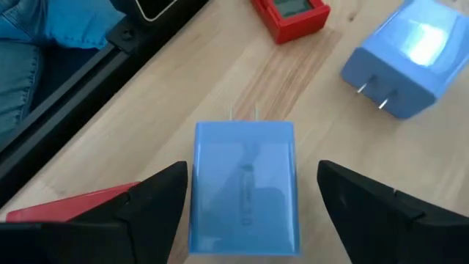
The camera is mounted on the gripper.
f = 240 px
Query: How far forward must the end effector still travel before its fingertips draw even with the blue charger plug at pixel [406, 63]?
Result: 3 cm
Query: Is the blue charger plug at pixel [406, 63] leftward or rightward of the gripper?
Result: right
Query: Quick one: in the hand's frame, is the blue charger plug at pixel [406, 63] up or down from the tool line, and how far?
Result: up: 5 cm
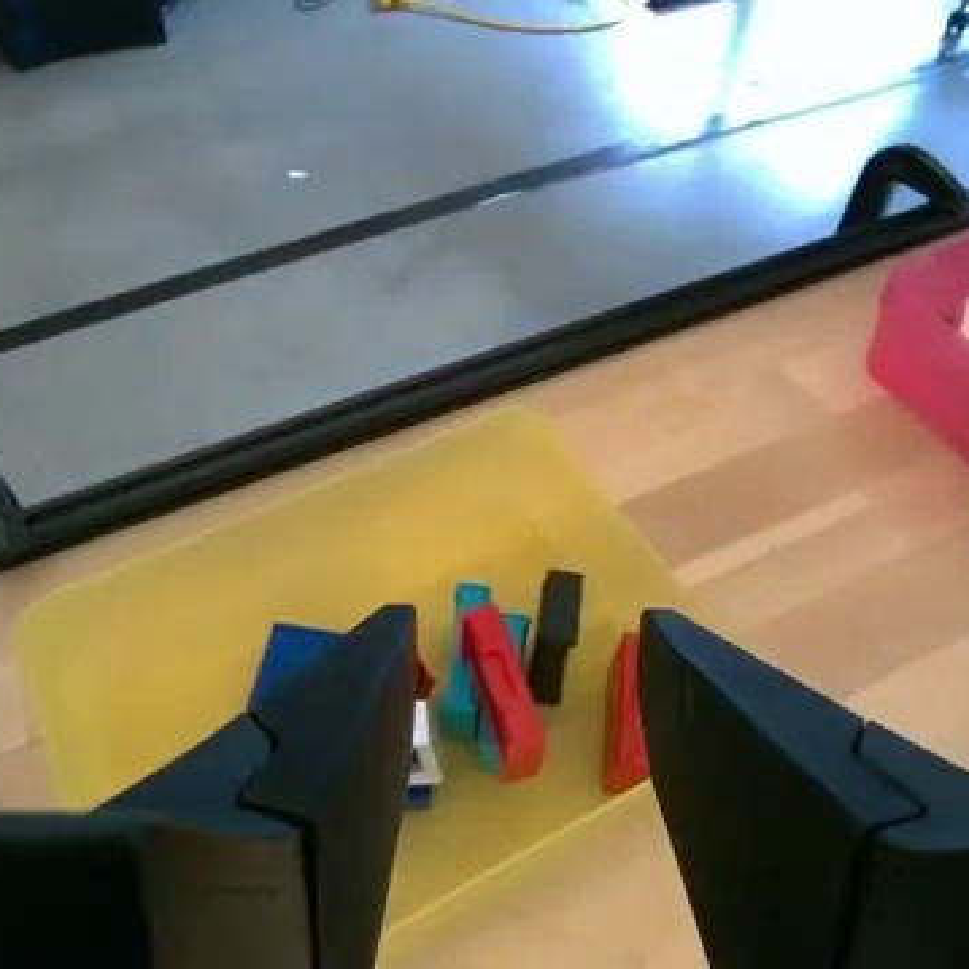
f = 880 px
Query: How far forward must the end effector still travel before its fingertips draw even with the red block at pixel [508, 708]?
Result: 20 cm
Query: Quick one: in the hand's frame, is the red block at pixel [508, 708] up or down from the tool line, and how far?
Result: down: 14 cm
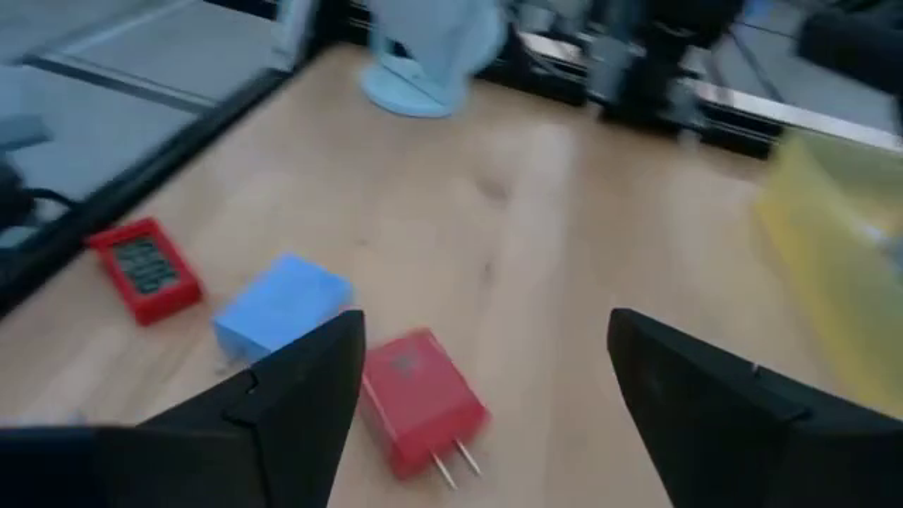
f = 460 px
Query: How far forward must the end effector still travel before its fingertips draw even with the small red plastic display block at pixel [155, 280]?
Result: 13 cm
